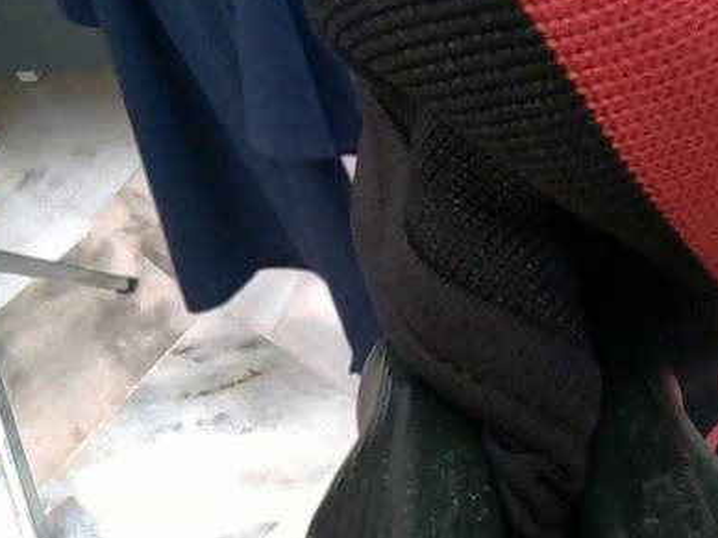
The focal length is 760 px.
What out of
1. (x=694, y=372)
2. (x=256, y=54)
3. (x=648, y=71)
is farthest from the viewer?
(x=256, y=54)

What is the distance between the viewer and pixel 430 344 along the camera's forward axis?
0.07 meters

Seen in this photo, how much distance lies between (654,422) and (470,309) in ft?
0.06

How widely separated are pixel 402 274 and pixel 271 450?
913 millimetres

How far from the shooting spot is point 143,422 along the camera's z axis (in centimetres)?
101.3

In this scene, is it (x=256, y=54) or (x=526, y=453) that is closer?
(x=526, y=453)

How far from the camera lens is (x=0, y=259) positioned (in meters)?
0.90

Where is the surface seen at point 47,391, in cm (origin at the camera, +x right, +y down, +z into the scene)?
(-42.3, 16.9, 107.9)

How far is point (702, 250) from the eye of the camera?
6.0 cm

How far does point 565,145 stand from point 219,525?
0.91 meters

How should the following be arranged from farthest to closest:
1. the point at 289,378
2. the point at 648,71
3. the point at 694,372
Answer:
the point at 289,378
the point at 694,372
the point at 648,71

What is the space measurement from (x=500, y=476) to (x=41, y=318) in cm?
122.2

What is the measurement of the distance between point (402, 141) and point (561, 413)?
28mm

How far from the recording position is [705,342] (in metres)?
0.07

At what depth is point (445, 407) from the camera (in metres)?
0.06

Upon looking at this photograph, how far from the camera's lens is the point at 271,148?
0.48 m

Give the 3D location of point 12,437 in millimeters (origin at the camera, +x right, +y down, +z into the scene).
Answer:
(-376, 185, 863)

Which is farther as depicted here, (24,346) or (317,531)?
(24,346)

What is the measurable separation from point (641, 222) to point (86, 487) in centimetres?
100.9

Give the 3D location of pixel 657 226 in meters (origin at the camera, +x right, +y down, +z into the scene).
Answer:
(0.024, -0.004, 0.058)

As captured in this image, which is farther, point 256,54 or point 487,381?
point 256,54

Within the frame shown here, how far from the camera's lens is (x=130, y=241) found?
4.159 ft

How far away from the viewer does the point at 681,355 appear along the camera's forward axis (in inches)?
2.82
